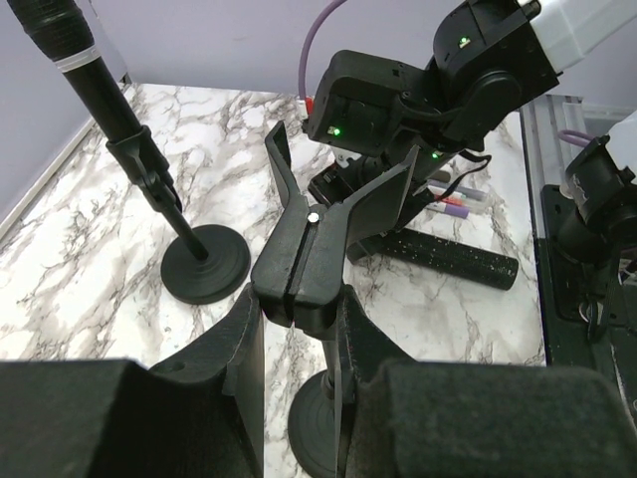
What forward advance puts the fingertips level with the microphone stand seen at (x=206, y=261)? Report lengths in cm. No need to be exact. Answer: ~21 centimeters.
From the jaws, how far left or right is the microphone stand seen at (x=206, y=261)? Report lengths in cm. No need to be exact. Answer: 14 centimeters left.
Left or right of the gripper: the black round-based stand seen at (x=197, y=281)? Answer: Left.
would 10 centimeters of forward travel leave the gripper short of the black round-based stand seen at (x=197, y=281)
(Y/N) Answer: Y.
